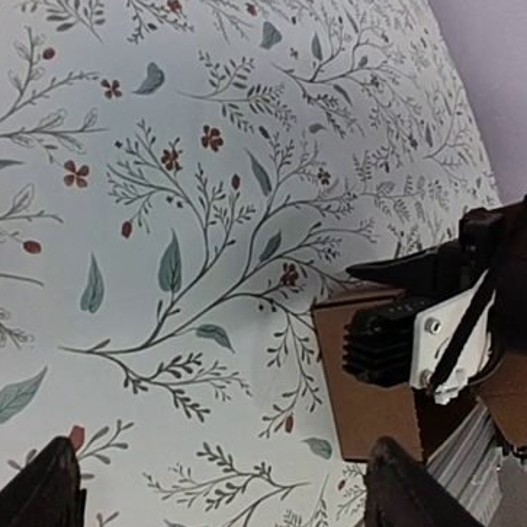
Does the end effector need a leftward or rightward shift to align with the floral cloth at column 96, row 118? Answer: Left
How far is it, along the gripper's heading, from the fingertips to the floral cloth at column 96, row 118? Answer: 6.9 inches
